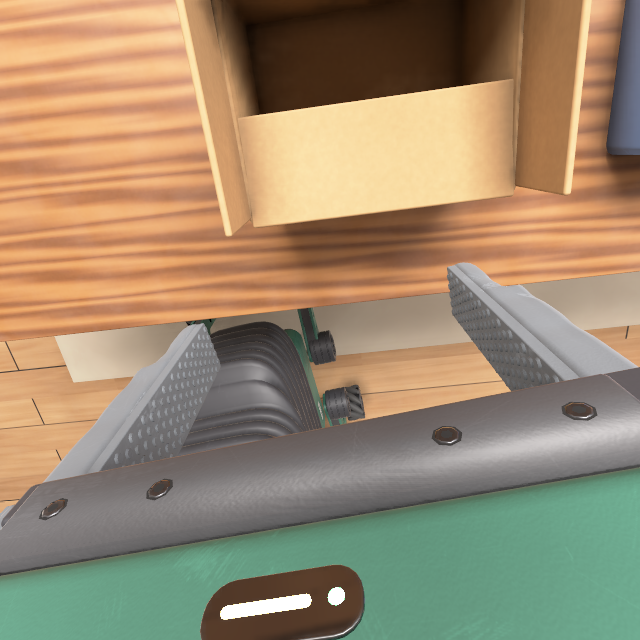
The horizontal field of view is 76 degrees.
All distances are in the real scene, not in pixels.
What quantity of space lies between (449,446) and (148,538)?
0.159 ft

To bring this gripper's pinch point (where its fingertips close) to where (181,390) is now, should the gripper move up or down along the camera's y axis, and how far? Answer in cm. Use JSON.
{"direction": "down", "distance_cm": 2.7}

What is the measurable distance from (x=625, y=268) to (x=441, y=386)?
40.15 inches

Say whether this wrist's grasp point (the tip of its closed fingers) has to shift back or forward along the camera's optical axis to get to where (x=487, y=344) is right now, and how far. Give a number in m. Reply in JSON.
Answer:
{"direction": "back", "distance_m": 0.046}

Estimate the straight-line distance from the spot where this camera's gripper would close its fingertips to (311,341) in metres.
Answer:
0.92

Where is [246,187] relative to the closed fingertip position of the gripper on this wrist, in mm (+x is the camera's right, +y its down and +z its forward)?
(-63, -107, 144)

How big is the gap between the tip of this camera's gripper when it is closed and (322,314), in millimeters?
1173

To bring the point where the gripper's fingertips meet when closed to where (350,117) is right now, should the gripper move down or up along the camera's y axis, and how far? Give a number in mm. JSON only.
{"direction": "up", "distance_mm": 156}

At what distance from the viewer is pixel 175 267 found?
1.646ft

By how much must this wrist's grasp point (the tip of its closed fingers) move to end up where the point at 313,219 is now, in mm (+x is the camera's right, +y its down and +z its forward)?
(-9, -83, 151)

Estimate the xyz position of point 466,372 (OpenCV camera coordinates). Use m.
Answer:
(0.520, 0.186, 1.440)

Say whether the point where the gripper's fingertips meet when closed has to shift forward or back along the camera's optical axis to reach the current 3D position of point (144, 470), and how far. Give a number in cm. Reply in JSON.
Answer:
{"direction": "back", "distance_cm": 10.8}

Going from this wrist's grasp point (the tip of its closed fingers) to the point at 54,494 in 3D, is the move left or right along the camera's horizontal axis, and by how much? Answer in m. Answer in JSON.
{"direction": "left", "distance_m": 0.054}

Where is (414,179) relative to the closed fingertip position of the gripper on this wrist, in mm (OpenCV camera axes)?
(72, -112, 140)

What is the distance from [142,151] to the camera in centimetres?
45.1

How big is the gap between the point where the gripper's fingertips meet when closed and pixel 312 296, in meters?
0.33

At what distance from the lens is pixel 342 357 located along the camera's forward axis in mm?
1425

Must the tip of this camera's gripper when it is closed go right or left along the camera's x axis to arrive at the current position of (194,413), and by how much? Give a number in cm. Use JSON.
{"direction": "left", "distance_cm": 5.2}

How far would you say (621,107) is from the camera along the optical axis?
408mm

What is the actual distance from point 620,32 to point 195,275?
0.52 metres
